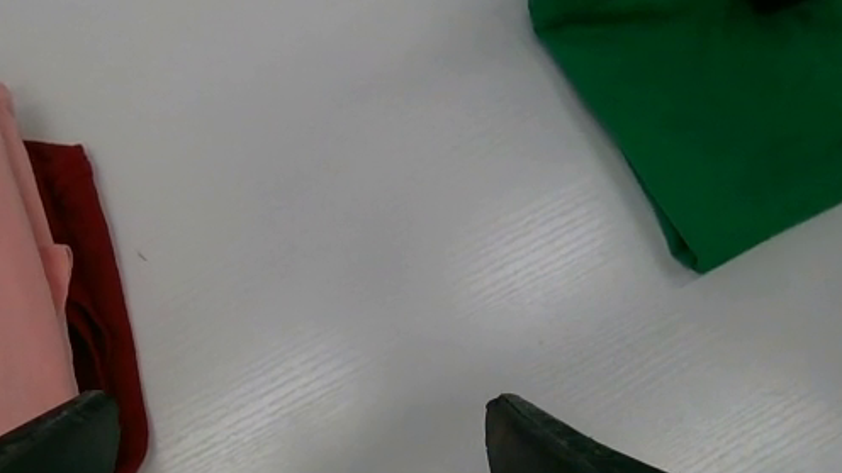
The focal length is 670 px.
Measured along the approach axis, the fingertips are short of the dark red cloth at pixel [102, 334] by 13.1 cm.
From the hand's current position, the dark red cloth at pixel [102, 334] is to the left.
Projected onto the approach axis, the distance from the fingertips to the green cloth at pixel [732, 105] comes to 21.8 cm.
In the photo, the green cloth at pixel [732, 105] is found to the right of the gripper.
